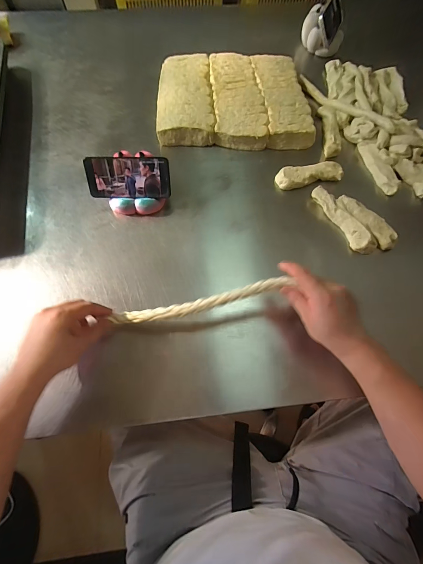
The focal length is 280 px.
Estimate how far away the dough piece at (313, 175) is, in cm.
59.9
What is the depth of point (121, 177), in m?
0.526
